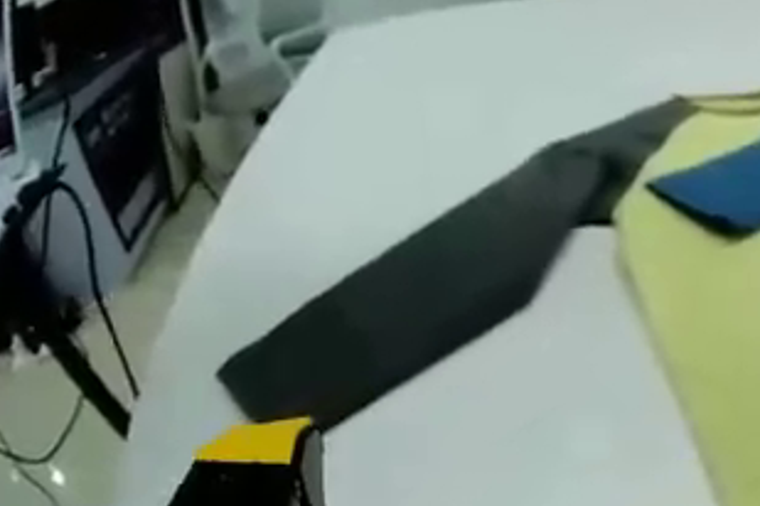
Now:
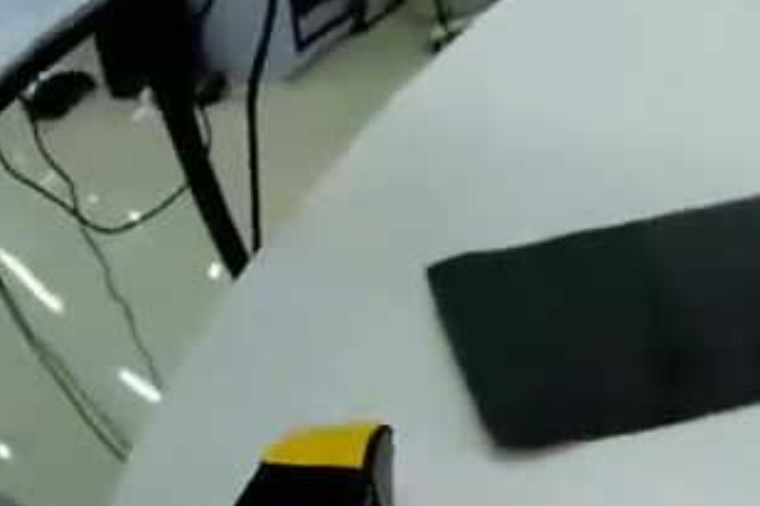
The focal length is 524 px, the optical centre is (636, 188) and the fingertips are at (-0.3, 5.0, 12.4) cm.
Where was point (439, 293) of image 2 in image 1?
[229, 386]
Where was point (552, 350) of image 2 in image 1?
[305, 383]
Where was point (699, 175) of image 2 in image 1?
[405, 221]
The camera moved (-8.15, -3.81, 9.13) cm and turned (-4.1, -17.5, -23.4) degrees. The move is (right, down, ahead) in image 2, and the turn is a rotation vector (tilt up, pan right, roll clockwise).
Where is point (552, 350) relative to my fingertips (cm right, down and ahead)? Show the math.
In image 1: (305, 383)
Lens distortion: significant, but it mostly cancels in the depth
Without the rotation = (305, 383) rotated by (4.1, 17.5, 23.4) degrees = (464, 224)
Disparity in y = 224 − 350 = -126 px
Pixels from centre = 224 − 188 = 36 px
Depth = (focal length × move down − pixels from centre × move ahead) / disparity = (524 × (-3.81) − 36 × 9.13) / (-126) = (-1996.44 − 328.68) / (-126) = -2325.12 / (-126) = 18.5 cm
Right of the camera ≈ -3.1 cm
Down from the camera ≈ 6.0 cm
From the fingertips = (right, down, depth) − fingertips = (-3.1, 6.0, 18.5) − (-0.3, 5.0, 12.4) = (-2.8, 1.0, 6.1) cm
Would the fingertips close on that exact spot? no
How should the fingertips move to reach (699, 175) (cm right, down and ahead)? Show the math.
In image 1: (405, 221)
Lens distortion: too large to triangulate
Depth ≈ 28.4 cm
Right of the camera = (x − centre x) × depth / focal length = (699 − 636) × 28.4 / 524 = 3.4 cm
Down from the camera = (y − centre y) × depth / focal length = (175 − 188) × 28.4 / 524 = -0.7 cm
From the fingertips = (right, down, depth) − fingertips = (3.4, -0.7, 28.4) − (-0.3, 5.0, 12.4) = (3.7, -5.7, 16.0) cm
Would the fingertips close on that exact spot? no
